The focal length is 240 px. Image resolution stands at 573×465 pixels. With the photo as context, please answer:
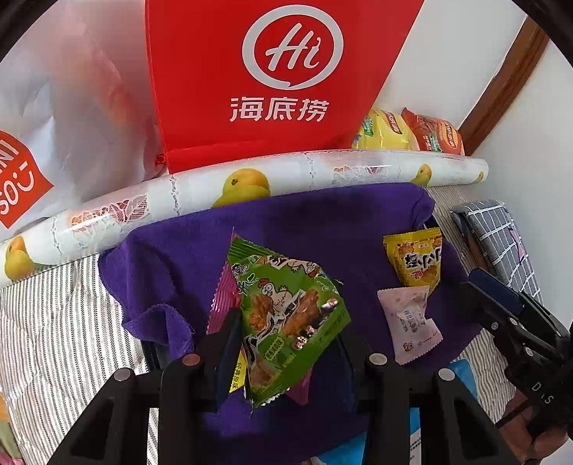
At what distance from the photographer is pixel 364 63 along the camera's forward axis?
17.5 centimetres

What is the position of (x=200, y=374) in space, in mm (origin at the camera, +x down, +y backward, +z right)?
(48, -67, -30)

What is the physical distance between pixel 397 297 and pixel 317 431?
0.141m

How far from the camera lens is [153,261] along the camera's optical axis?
0.170 meters

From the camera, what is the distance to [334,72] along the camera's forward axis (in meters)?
0.178

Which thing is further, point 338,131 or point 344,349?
point 338,131

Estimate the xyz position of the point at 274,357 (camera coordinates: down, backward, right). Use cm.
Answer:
(4.9, -8.4, -0.5)

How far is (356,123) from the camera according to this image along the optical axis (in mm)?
250

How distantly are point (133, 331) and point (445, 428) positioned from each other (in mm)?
178

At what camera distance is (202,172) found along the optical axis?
185mm

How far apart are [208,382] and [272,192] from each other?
0.169 m

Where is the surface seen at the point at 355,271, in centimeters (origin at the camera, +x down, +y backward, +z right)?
(3.8, -22.9, 6.9)

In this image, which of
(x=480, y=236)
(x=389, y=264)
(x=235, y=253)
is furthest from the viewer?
(x=480, y=236)

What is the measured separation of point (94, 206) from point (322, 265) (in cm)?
21.6

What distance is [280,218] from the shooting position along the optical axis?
0.223 m

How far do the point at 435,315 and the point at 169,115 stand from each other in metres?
0.338

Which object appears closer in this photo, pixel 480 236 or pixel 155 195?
pixel 155 195

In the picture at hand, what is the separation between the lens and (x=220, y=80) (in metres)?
0.159

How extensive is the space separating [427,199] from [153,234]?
0.998 feet

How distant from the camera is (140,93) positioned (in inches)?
7.14

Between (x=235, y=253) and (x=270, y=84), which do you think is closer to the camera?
(x=235, y=253)

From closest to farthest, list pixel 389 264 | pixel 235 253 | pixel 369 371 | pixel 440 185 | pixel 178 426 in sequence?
pixel 178 426 < pixel 369 371 < pixel 235 253 < pixel 389 264 < pixel 440 185

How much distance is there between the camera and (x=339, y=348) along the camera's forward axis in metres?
0.084
